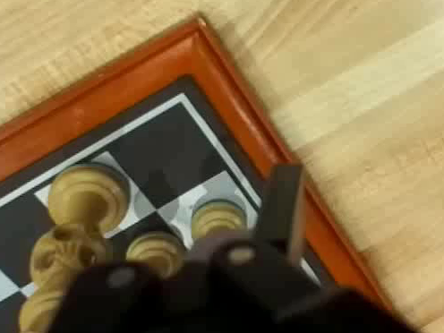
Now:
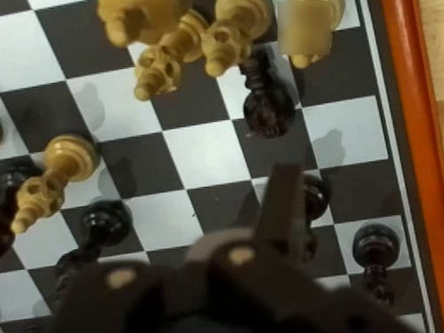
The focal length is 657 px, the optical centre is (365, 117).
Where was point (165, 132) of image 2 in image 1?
out of view
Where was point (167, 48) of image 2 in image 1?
hidden
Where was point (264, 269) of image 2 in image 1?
on the gripper
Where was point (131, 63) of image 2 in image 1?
out of view
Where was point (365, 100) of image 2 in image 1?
hidden
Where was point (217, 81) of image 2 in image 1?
hidden
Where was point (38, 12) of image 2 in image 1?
out of view
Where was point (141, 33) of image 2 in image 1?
out of view
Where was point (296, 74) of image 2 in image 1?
hidden
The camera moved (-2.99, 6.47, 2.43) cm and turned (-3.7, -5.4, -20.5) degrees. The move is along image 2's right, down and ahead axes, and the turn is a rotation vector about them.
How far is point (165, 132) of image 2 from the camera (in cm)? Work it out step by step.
Match in image 1: out of view, so can't triangulate
Estimated depth ≈ 36.2 cm
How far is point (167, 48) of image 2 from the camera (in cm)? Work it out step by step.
Match in image 1: hidden, so can't triangulate
Estimated depth ≈ 29.3 cm
